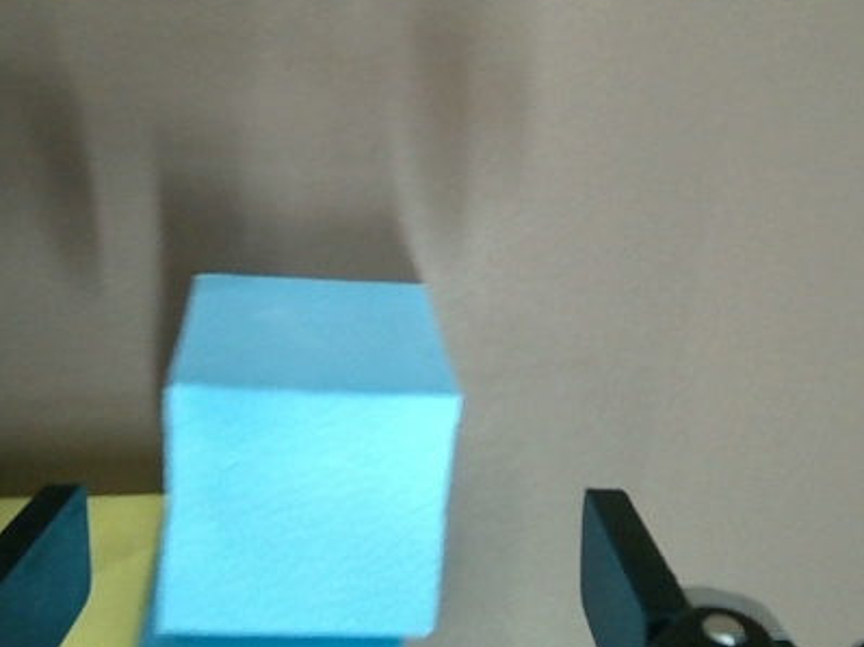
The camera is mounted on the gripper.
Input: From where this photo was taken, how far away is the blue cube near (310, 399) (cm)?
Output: 15 centimetres
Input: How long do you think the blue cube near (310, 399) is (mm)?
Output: 81 millimetres
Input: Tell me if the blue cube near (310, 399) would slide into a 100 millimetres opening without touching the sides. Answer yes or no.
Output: yes
